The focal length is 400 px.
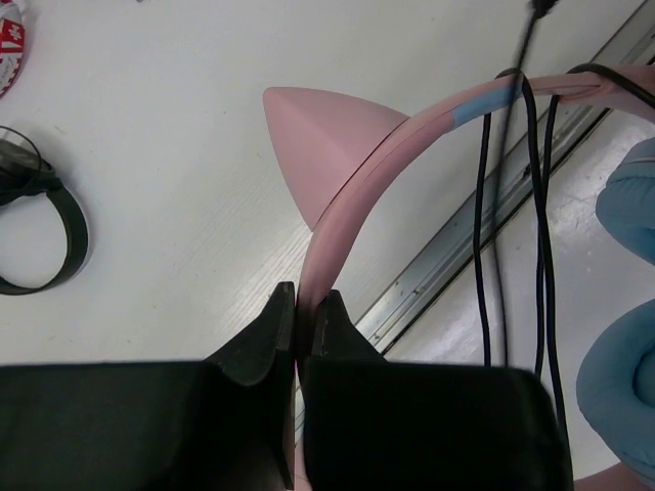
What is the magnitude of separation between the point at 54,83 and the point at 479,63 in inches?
17.44

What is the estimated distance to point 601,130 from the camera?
0.36m

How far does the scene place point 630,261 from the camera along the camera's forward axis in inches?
14.33

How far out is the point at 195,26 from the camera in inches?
16.04

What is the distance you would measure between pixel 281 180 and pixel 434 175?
0.15 metres

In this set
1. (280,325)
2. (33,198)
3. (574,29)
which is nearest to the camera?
(280,325)

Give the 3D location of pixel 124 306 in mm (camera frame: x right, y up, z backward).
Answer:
(-223, -63, -439)

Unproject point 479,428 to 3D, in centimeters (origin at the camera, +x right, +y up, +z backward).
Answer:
(1.3, -1.6, -3.5)

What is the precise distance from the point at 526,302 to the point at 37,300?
525 millimetres

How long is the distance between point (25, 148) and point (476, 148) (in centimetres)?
46.8

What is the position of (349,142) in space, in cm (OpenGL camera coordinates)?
(0.7, 3.3, -12.3)

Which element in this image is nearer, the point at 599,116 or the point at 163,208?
the point at 599,116

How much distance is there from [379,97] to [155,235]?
0.27m

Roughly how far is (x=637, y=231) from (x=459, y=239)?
23.8 centimetres

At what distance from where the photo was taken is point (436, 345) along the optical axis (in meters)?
0.39

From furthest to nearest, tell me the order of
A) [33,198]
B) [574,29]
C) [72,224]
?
[33,198] > [72,224] > [574,29]

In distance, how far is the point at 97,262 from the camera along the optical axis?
440 millimetres

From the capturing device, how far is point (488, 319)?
15.17 inches

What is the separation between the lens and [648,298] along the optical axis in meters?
0.36

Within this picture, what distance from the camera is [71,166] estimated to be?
17.19 inches

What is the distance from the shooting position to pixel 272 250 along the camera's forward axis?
0.41 metres

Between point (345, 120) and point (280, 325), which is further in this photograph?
point (345, 120)

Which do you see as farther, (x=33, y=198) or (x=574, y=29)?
(x=33, y=198)
